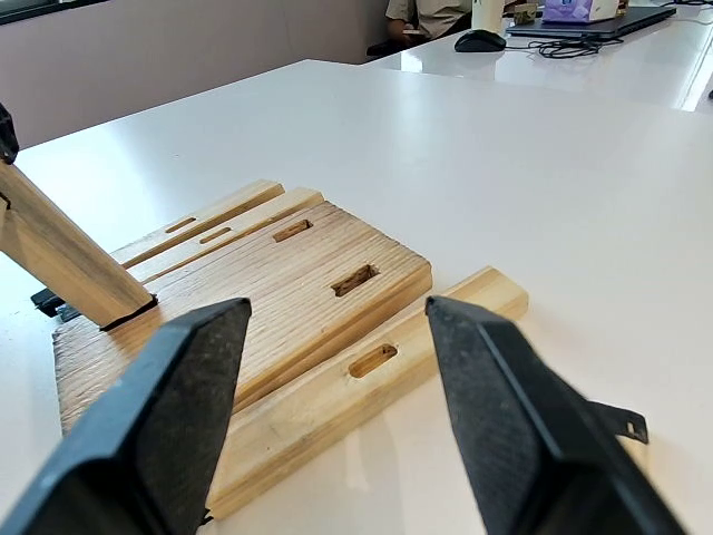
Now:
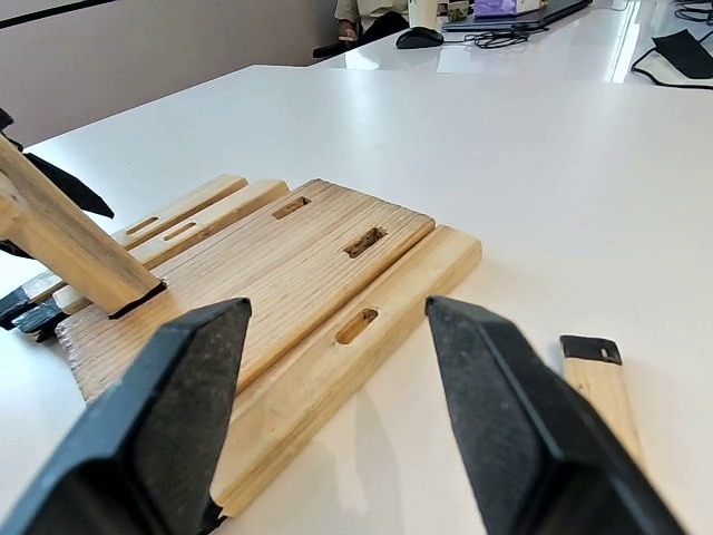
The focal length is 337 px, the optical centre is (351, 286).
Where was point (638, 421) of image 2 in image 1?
hidden
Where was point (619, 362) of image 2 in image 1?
[646, 441]
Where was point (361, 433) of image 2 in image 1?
[360, 470]
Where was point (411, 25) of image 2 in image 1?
[473, 27]
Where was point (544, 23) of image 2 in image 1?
[618, 34]
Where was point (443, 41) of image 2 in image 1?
[505, 47]
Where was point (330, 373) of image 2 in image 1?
[335, 409]
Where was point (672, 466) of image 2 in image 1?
out of view
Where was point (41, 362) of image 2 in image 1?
hidden
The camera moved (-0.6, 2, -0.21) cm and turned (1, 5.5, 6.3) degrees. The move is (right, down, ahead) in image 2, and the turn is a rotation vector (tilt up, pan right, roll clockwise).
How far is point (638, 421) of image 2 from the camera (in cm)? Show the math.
Match in image 1: hidden, so can't triangulate
Estimated depth ≈ 14.8 cm
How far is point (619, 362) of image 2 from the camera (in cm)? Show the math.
Match in image 1: (646, 441)
Lens distortion: small
Without the rotation = (646, 441) rotated by (-1, -5.5, -6.3) degrees = (609, 407)
Shift in y = 407 - 362 = 45 px
Pixels from centre = 407 - 286 = 121 px
Depth = (focal length * move down - pixels from centre * move ahead) / shift = (337 * 2 - 121 * (-0.21)) / 45 = (674 - (-25.41)) / 45 = 699.41 / 45 = 15.5 cm
